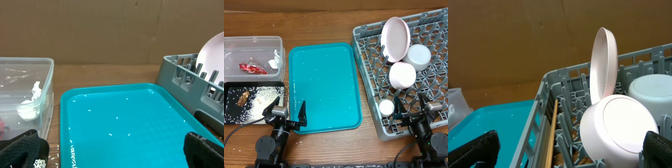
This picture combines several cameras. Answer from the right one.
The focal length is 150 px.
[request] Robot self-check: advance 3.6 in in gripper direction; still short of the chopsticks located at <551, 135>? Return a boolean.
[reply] True
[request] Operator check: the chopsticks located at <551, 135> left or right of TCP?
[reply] Left.
